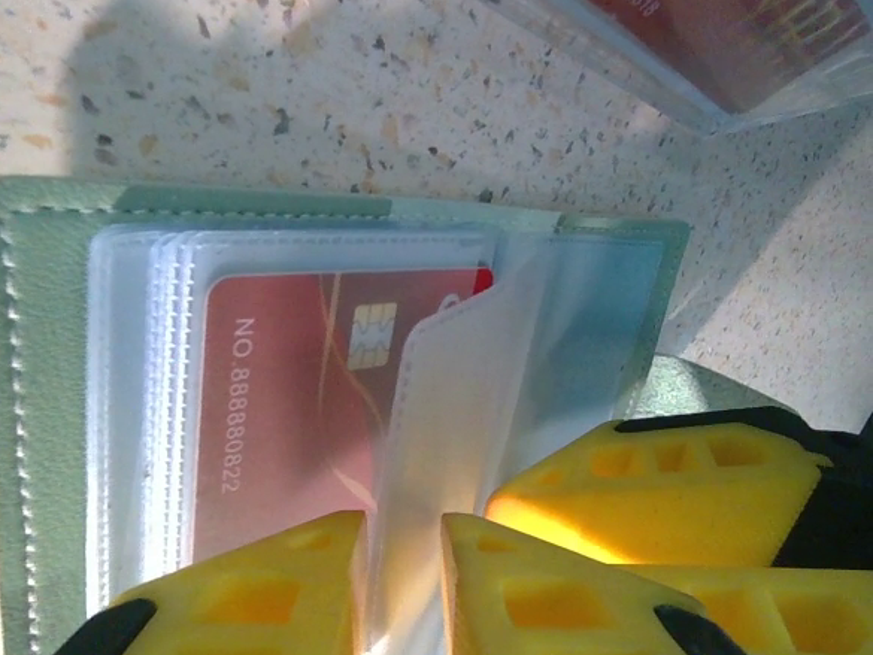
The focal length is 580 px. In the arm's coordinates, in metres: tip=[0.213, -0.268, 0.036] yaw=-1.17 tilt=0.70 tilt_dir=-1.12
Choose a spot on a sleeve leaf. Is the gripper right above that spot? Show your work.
Sleeve leaf: at (433, 406)
Going straight down, the gripper lands at: (349, 493)
Error right in the image ≈ 0.020 m
Error up in the image ≈ 0.010 m
Image right, in the arm's axes = (cos(yaw), sin(yaw)) = (cos(-1.17), sin(-1.17)) = (0.390, -0.921)
Image up, in the arm's axes = (-sin(yaw), cos(yaw)) = (0.921, 0.390)
Move = error right × image right + error up × image up = 0.020 × (0.390, -0.921) + 0.010 × (0.921, 0.390) = (0.017, -0.015) m
Goal = tip + move = (0.213, -0.268) + (0.017, -0.015) = (0.230, -0.283) m
Distance to move = √(0.017² + (-0.015)²) = 0.023 m
Lined up (within 0.02 m)? 0.023 ≥ 0.02, so no
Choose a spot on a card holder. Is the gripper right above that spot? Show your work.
Card holder: at (23, 422)
Going straight down, the gripper lands at: (349, 493)
Error right in the image ≈ -0.043 m
Error up in the image ≈ 0.028 m
Image right, in the arm's axes = (cos(yaw), sin(yaw)) = (cos(-1.17), sin(-1.17)) = (0.390, -0.921)
Image up, in the arm's axes = (-sin(yaw), cos(yaw)) = (0.921, 0.390)
Move = error right × image right + error up × image up = -0.043 × (0.390, -0.921) + 0.028 × (0.921, 0.390) = (0.009, 0.051) m
Goal = tip + move = (0.213, -0.268) + (0.009, 0.051) = (0.222, -0.217) m
Distance to move = √(0.009² + 0.051²) = 0.052 m
Lined up (within 0.02 m)? 0.052 ≥ 0.02, so no
